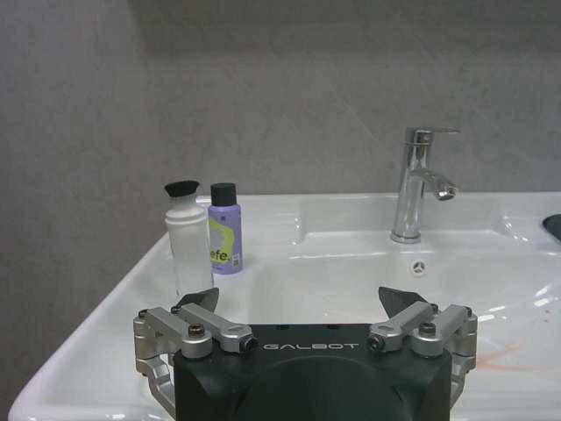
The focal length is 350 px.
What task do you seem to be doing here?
I seem to be working at a bathroom sink, perhaps about to handle one of the things on it.
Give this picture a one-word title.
Washbasin
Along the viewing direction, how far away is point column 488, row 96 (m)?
0.595 metres
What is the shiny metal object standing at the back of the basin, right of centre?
A chrome tap
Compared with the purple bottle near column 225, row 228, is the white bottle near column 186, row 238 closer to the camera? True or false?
True
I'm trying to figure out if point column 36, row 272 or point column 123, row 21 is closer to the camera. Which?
Point column 123, row 21
